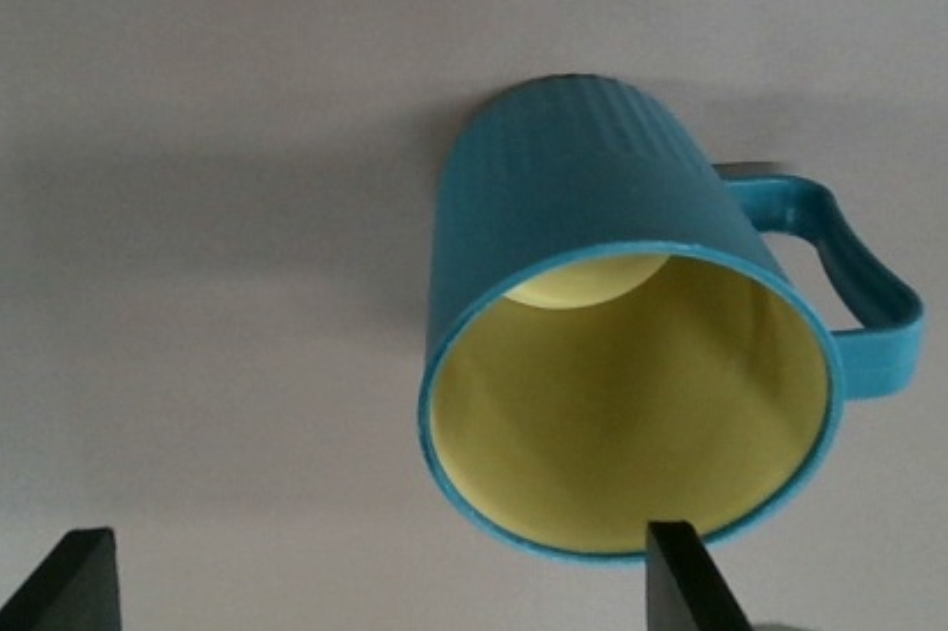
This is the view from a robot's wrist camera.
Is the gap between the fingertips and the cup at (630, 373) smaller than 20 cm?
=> Yes.
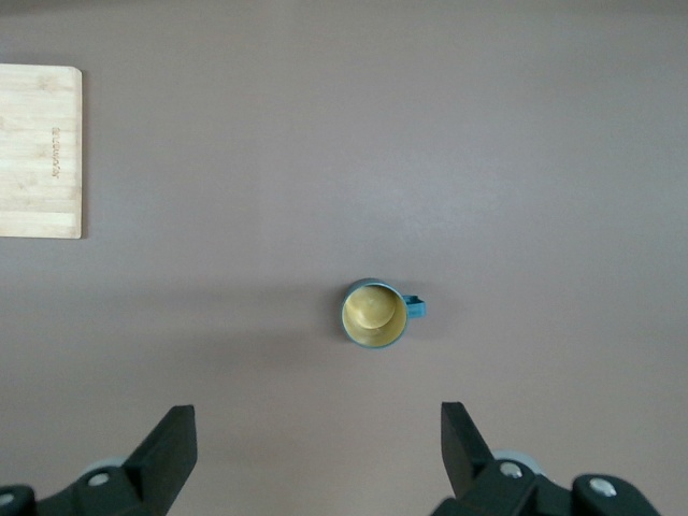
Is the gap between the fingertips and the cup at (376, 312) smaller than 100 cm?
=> Yes.
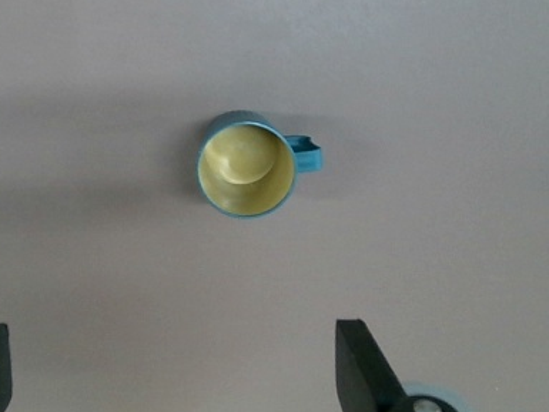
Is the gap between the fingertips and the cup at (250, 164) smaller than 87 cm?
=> Yes.
